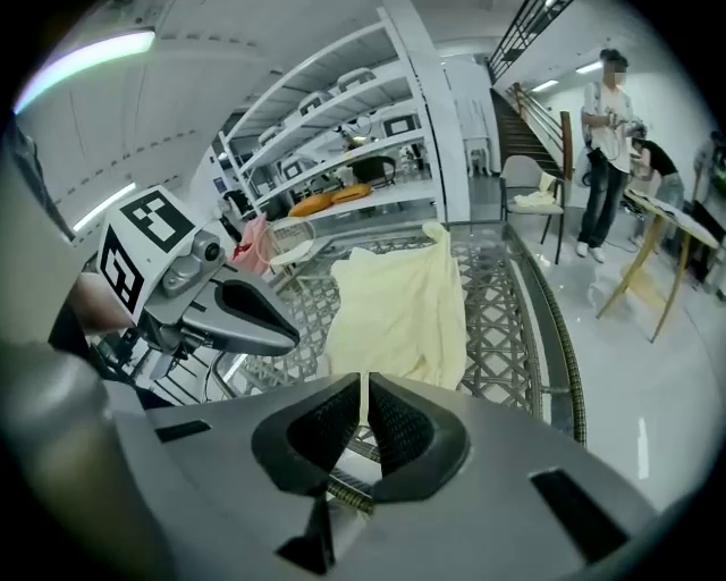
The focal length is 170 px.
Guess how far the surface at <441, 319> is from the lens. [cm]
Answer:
Around 21.5 cm
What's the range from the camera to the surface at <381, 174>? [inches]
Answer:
Around 68.9 in
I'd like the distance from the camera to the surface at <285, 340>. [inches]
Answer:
Around 5.7 in
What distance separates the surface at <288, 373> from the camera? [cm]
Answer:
Around 25.9 cm
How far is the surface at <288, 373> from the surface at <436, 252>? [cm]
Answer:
Around 34.5 cm
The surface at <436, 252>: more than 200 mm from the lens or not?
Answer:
Yes
